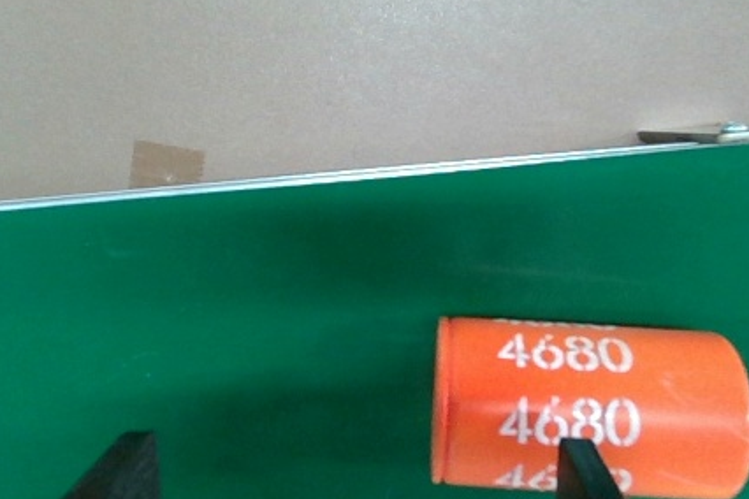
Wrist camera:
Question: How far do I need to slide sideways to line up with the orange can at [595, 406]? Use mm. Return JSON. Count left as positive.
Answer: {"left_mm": -60}

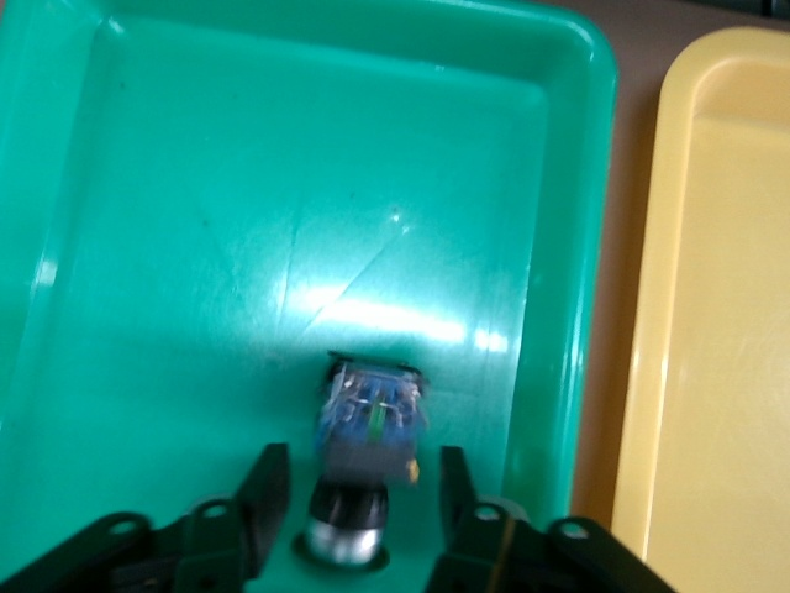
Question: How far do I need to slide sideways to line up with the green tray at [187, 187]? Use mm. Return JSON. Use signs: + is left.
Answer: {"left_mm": 82}

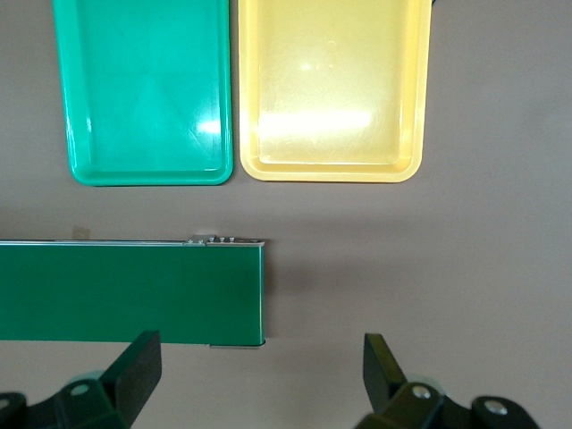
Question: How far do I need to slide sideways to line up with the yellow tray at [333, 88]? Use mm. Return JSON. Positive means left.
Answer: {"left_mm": -82}

